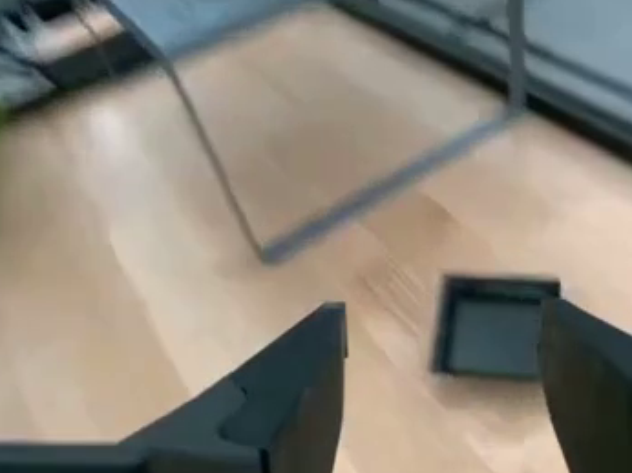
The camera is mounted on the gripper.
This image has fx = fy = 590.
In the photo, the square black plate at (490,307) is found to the right of the gripper.
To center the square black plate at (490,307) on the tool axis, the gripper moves 1.9 inches to the right and 3.9 inches down.
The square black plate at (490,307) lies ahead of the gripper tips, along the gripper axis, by 7.3 inches.
